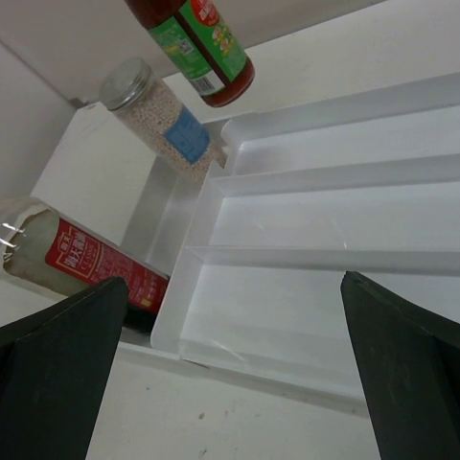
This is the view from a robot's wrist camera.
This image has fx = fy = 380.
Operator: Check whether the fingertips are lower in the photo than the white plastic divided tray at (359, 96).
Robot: yes
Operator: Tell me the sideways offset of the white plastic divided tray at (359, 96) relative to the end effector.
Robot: 11.4 cm to the right
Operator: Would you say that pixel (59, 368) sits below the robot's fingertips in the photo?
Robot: yes
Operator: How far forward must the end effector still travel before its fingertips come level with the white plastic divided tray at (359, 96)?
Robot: 24.5 cm
